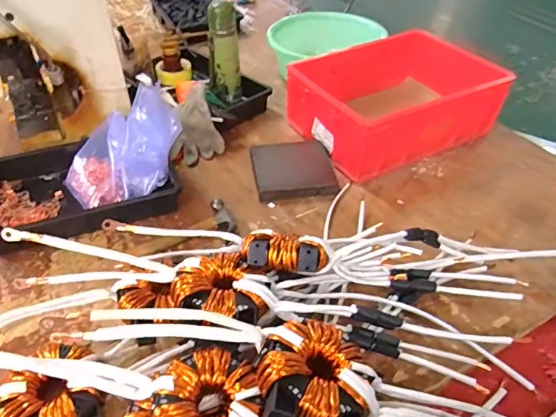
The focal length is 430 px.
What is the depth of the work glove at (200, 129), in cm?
98.7
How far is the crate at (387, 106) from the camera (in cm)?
98.9
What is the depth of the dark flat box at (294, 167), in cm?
92.2
